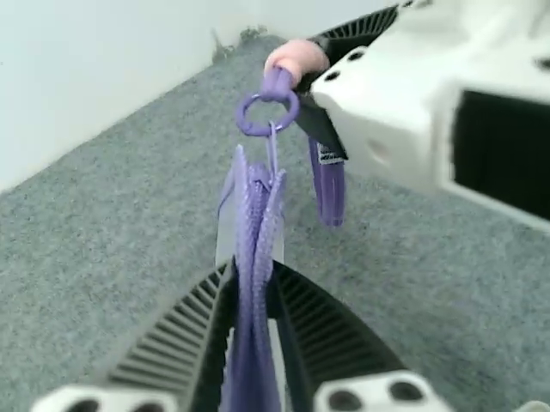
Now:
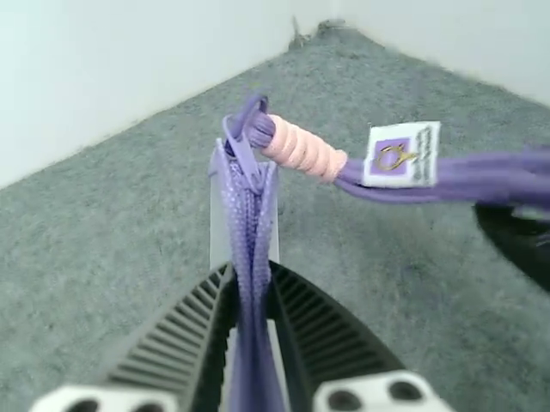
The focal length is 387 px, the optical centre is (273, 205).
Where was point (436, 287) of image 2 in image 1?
[371, 295]
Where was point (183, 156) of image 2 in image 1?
[109, 189]
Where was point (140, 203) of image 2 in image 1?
[65, 247]
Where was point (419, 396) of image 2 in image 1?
on the gripper
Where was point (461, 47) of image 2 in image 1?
hidden
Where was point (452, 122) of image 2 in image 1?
hidden
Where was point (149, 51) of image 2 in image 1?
[58, 83]
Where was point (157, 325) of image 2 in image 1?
on the gripper
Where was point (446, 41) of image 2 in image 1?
hidden
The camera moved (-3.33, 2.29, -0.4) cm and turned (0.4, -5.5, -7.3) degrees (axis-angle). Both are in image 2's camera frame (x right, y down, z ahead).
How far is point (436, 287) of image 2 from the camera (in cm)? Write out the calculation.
Match in image 1: (371, 295)
Lens distortion: small
Without the rotation = (371, 295) rotated by (-0.4, 5.5, 7.3) degrees = (399, 315)
Parallax in x = 399 − 436 = -37 px
Pixels from centre = 399 − 273 = 126 px
Depth = (focal length × move right − pixels from centre × move ahead) / parallax = (387 × (-3.33) − 126 × (-0.4)) / (-37) = (-1288.71 − (-50.4)) / (-37) = -1238.31 / (-37) = 33.5 cm
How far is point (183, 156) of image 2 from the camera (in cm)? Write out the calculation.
Match in image 1: (109, 189)
Lens distortion: small
Without the rotation = (109, 189) rotated by (-0.4, 5.5, 7.3) degrees = (154, 175)
Parallax in x = 154 − 183 = -29 px
Pixels from centre = 154 − 273 = -119 px
Depth = (focal length × move right − pixels from centre × move ahead) / parallax = (387 × (-3.33) − (-119) × (-0.4)) / (-29) = (-1288.71 − 47.6) / (-29) = -1336.31 / (-29) = 46.1 cm
